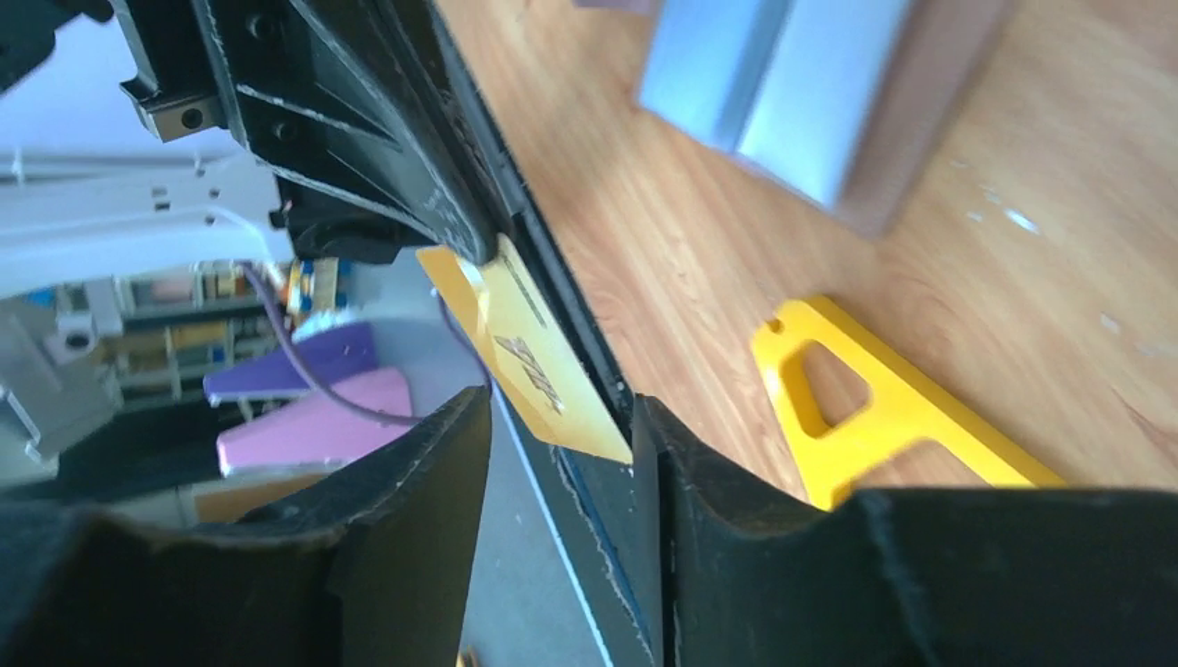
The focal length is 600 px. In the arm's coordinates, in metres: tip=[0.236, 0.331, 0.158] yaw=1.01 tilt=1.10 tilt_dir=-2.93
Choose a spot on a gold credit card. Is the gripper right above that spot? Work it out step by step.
Gold credit card: pixel (521, 360)
Spot straight below the gripper: (846, 339)
Gap right in the picture ≈ -0.040 m
Gap up in the picture ≈ 0.001 m
Picture right, in the arm's axes = (cos(yaw), sin(yaw)) = (cos(1.01), sin(1.01)) = (0.532, 0.847)
Picture up, in the arm's axes = (-sin(yaw), cos(yaw)) = (-0.847, 0.532)
Move = gap right × picture right + gap up × picture up = -0.040 × (0.532, 0.847) + 0.001 × (-0.847, 0.532) = (-0.022, -0.033) m
Target = tip + move = (0.236, 0.331) + (-0.022, -0.033) = (0.214, 0.298) m
Length of the move = √((-0.022)² + (-0.033)²) = 0.040 m
Lined up (within 0.02 m)? 0.040 ≥ 0.02, so no
